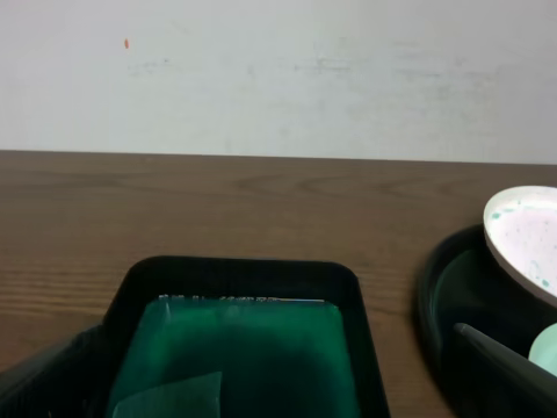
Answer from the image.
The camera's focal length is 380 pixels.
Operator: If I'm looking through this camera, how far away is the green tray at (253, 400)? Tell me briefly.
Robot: Depth: 25.4 cm.
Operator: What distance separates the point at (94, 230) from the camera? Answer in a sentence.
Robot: It's about 41.8 cm away.
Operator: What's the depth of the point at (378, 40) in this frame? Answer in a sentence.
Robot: It's about 51.9 cm away.
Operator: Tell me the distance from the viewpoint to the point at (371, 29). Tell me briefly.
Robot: Maybe 51.3 cm.
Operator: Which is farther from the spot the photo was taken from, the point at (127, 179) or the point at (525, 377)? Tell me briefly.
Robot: the point at (127, 179)
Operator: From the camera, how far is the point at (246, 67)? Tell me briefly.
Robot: Estimated at 53.2 cm.
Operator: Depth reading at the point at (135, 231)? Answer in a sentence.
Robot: It's roughly 41.9 cm from the lens.
